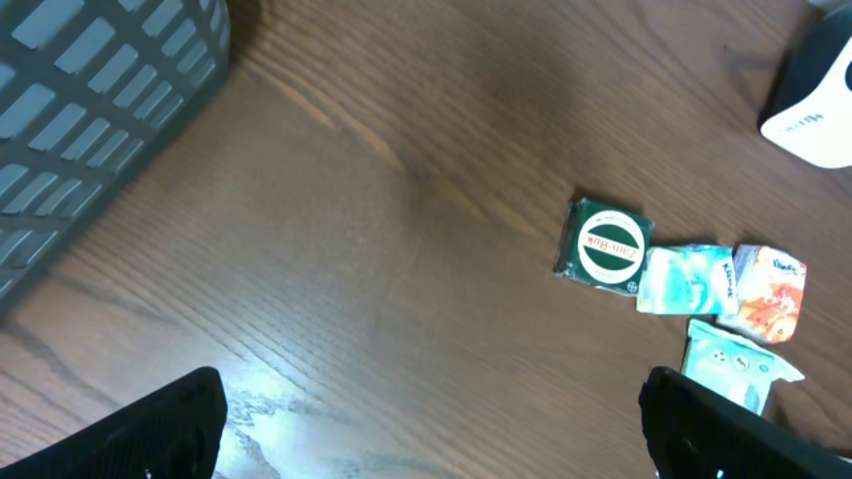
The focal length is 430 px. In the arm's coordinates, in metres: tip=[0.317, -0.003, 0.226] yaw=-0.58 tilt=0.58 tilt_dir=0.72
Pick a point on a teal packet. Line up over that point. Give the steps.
Teal packet: at (728, 365)
Spot straight below the gripper: (373, 316)
Offset right in the image: about 0.284 m
Offset up in the image: about -0.040 m
Image right, in the arm's axes = (cos(yaw), sin(yaw)) = (cos(-0.58), sin(-0.58)) = (0.836, -0.548)
Image up, in the arm's axes = (-sin(yaw), cos(yaw)) = (0.548, 0.836)
Move = offset right * image right + offset up * image up = 0.284 * (0.836, -0.548) + (-0.040) * (0.548, 0.836) = (0.216, -0.189) m
Target = tip + move = (0.317, -0.003) + (0.216, -0.189) = (0.533, -0.192) m
Distance to move = sqrt(0.216^2 + (-0.189)^2) = 0.287 m
Lined up before moving (within 0.02 m)? 0.287 >= 0.02, so no
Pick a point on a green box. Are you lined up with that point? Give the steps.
Green box: at (605, 233)
Spot straight below the gripper: (373, 316)
Offset right in the image: about 0.174 m
Offset up in the image: about 0.064 m
Image right, in the arm's axes = (cos(yaw), sin(yaw)) = (cos(-0.58), sin(-0.58)) = (0.836, -0.548)
Image up, in the arm's axes = (-sin(yaw), cos(yaw)) = (0.548, 0.836)
Move = offset right * image right + offset up * image up = 0.174 * (0.836, -0.548) + 0.064 * (0.548, 0.836) = (0.181, -0.042) m
Target = tip + move = (0.317, -0.003) + (0.181, -0.042) = (0.498, -0.045) m
Distance to move = sqrt(0.181^2 + (-0.042)^2) = 0.186 m
Lined up (within 0.02 m)? 0.186 >= 0.02, so no
